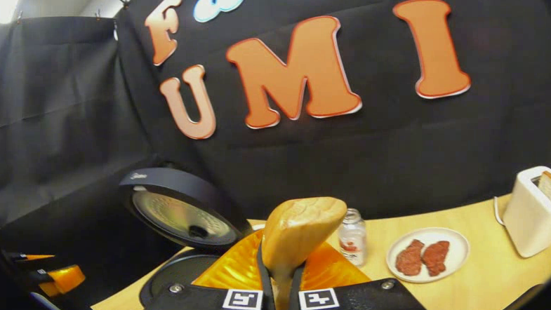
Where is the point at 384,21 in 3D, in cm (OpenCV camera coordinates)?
(27.7, -37.1, 42.1)

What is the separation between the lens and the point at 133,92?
91.4 centimetres

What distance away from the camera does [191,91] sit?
75.5 centimetres

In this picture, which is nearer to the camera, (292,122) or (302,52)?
(302,52)

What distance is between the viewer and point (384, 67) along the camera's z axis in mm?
475

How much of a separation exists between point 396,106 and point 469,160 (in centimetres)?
29.3

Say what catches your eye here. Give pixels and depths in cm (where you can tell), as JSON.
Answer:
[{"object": "white plate", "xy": [458, 246]}, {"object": "little clear bottle", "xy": [352, 236]}, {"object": "wooden spoon", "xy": [297, 232], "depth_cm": 9.4}]

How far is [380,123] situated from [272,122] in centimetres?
31.3

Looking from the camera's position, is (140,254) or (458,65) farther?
(140,254)

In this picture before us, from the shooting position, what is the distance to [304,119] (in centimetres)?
62.5

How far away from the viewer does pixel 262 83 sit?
0.629 metres

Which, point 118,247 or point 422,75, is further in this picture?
point 118,247

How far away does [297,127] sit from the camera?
0.643 meters

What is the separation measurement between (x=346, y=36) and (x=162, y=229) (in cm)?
65.8

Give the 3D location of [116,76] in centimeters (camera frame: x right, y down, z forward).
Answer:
(-80.0, -41.5, 85.4)

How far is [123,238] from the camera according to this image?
2.698 ft

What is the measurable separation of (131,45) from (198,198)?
1.067 metres

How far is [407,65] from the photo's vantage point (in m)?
0.447
